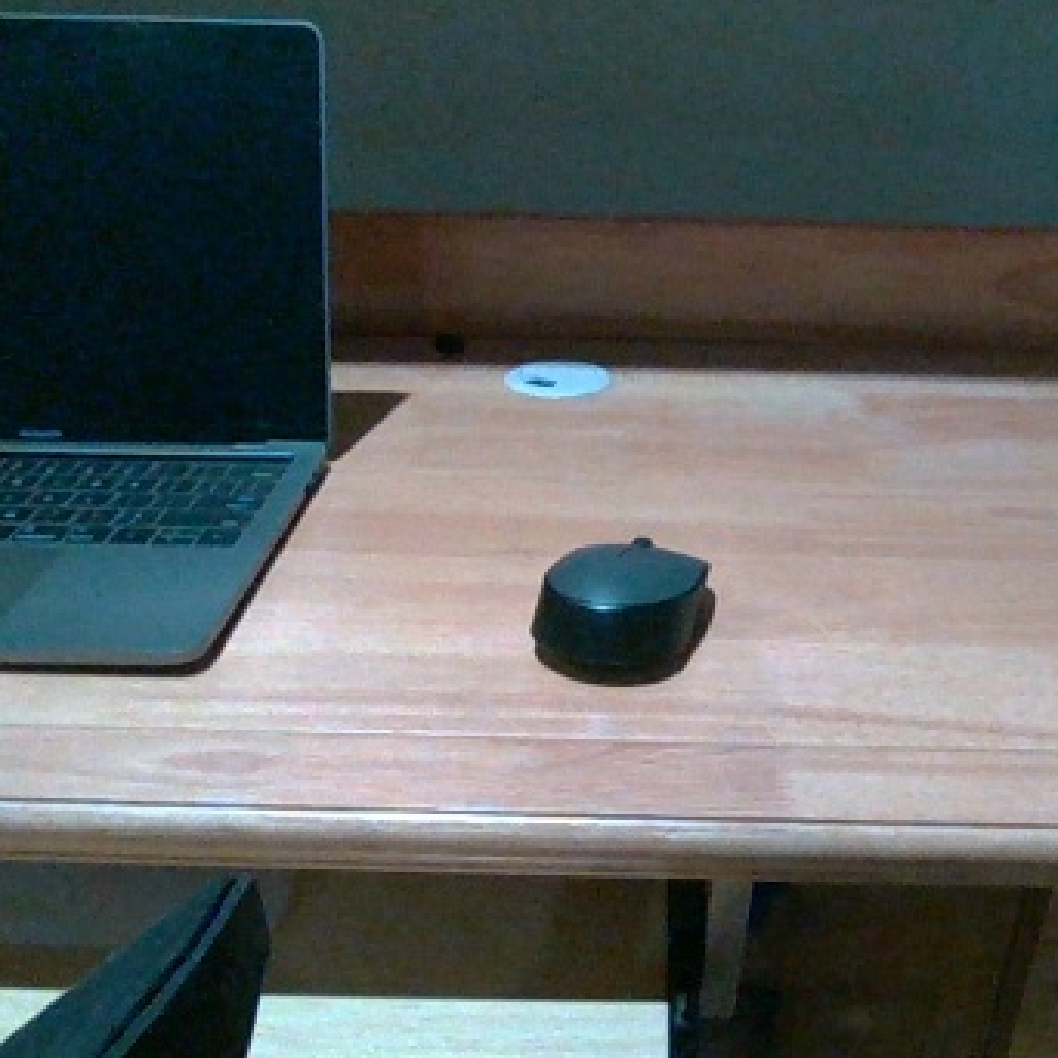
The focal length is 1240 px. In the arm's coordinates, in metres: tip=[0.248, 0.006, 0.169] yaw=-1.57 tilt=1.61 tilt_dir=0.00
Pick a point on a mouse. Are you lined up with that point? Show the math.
Mouse: pixel (623, 607)
Where the gripper would land, going straight down: below the picture
Error right in the picture ≈ -0.016 m
Error up in the picture ≈ 0.308 m
Picture right, in the arm's axes = (cos(yaw), sin(yaw)) = (cos(-1.57), sin(-1.57)) = (0.001, -1.000)
Picture up, in the arm's axes = (-sin(yaw), cos(yaw)) = (1.000, 0.001)
Move = error right × picture right + error up × picture up = -0.016 × (0.001, -1.000) + 0.308 × (1.000, 0.001) = (0.308, 0.016) m
New position = tip + move = (0.248, 0.006) + (0.308, 0.016) = (0.556, 0.022) m
Length of the move = √(0.308² + 0.016²) = 0.308 m
Lined up (within 0.02 m)? 0.308 ≥ 0.02, so no
